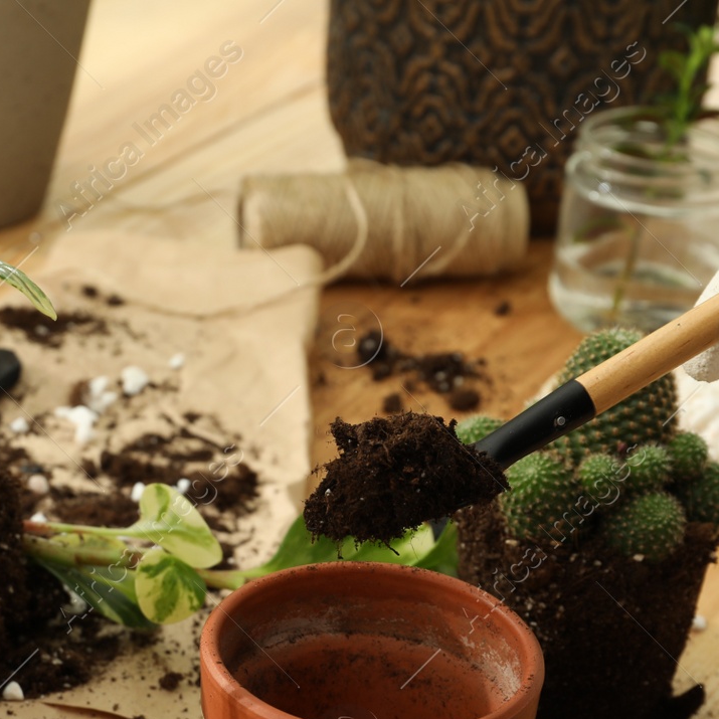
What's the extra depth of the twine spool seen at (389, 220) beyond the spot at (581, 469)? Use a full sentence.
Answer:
From the viewpoint, the twine spool seen at (389, 220) is farther than the spot at (581, 469) by approximately 32.5cm.
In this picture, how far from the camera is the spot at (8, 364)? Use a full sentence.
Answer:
In this image, the depth of the spot at (8, 364) is roughly 93.0cm.
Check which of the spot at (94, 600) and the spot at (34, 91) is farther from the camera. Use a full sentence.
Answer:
In this photo, of the spot at (94, 600) and the spot at (34, 91), the more distant one is the spot at (34, 91).
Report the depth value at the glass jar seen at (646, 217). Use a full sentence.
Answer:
From the viewpoint of this photo, the glass jar seen at (646, 217) is 97.3cm away.
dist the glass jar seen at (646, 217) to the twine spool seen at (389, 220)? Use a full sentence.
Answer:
The Euclidean distance from the glass jar seen at (646, 217) to the twine spool seen at (389, 220) measures 11.7cm.
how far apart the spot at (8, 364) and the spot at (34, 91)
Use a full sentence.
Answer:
As the crow flies, the spot at (8, 364) to the spot at (34, 91) is 17.6cm.
